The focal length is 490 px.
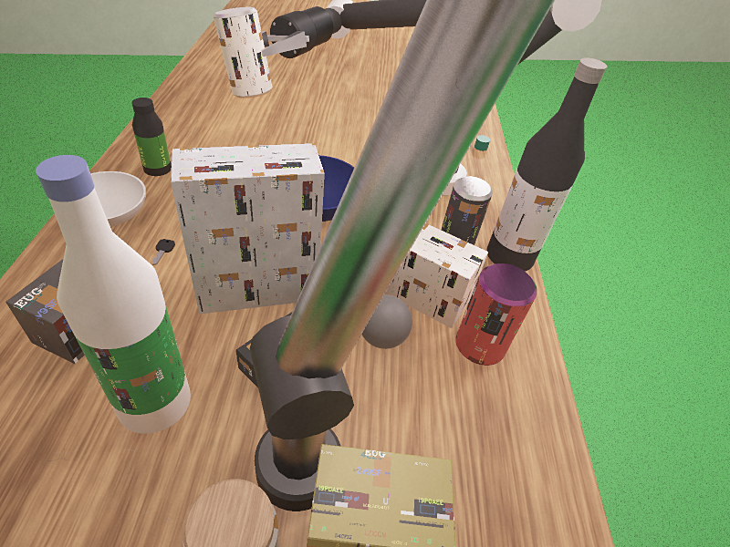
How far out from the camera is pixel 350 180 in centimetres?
27.0

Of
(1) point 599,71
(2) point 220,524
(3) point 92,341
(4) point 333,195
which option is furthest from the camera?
(4) point 333,195

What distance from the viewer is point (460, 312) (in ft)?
2.15

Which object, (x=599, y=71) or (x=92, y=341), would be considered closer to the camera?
(x=92, y=341)

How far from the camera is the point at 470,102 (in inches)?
8.61

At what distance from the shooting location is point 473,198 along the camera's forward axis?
2.096ft

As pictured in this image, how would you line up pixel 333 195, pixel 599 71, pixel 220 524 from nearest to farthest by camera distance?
pixel 220 524
pixel 599 71
pixel 333 195

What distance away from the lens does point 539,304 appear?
701 millimetres

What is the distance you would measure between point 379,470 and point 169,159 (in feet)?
2.19

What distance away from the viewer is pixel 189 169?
0.50 m

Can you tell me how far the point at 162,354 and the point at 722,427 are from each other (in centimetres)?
182.7

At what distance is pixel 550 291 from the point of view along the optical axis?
6.434ft

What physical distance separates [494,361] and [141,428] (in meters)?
0.41

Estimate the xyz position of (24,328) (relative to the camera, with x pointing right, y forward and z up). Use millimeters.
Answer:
(-382, 549, -62)

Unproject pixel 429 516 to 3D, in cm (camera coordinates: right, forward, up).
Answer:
(4.3, 33.0, -16.4)

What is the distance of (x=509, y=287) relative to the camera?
21.38 inches

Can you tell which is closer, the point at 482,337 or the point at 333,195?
the point at 482,337

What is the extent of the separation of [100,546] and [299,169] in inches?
15.70

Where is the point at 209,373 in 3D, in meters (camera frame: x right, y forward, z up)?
(-0.180, 0.567, -0.116)

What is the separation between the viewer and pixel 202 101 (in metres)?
1.01

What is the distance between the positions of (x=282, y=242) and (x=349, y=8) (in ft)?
1.92

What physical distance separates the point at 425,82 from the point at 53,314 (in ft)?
1.57
